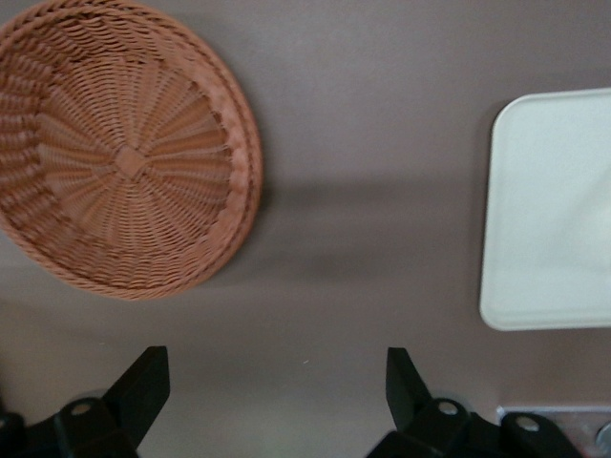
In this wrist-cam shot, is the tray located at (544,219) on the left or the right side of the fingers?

I'd say right.

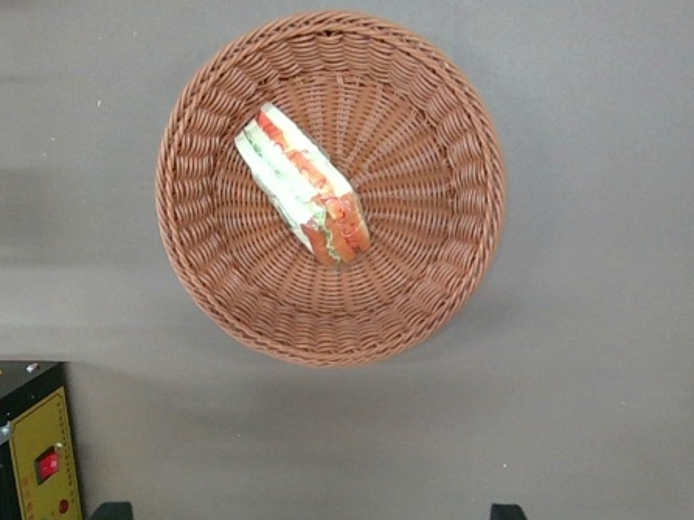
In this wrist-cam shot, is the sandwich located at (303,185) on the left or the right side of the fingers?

I'd say left.

